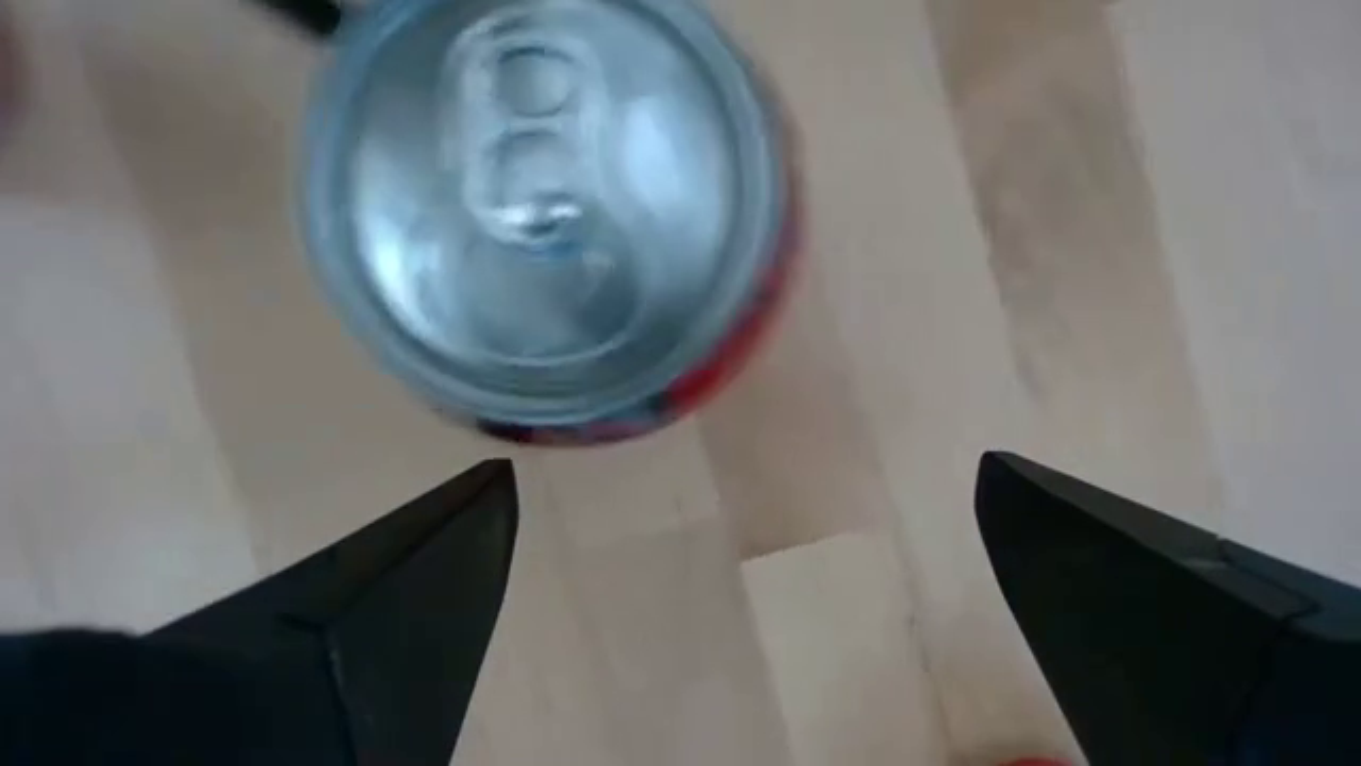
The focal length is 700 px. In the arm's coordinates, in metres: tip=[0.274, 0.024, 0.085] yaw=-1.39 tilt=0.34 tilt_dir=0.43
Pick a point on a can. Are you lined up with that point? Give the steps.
Can: pixel (549, 213)
Spot straight below the gripper: (746, 439)
Error right in the picture ≈ -0.023 m
Error up in the picture ≈ 0.039 m
Picture right, in the arm's axes = (cos(yaw), sin(yaw)) = (cos(-1.39), sin(-1.39)) = (0.180, -0.984)
Picture up, in the arm's axes = (-sin(yaw), cos(yaw)) = (0.984, 0.180)
Move = error right · picture right + error up · picture up = -0.023 · (0.180, -0.984) + 0.039 · (0.984, 0.180) = (0.034, 0.030) m
Goal = tip + move = (0.274, 0.024) + (0.034, 0.030) = (0.308, 0.054) m
Length of the move = √(0.034² + 0.030²) = 0.045 m
Lined up (within 0.02 m)? 0.045 ≥ 0.02, so no
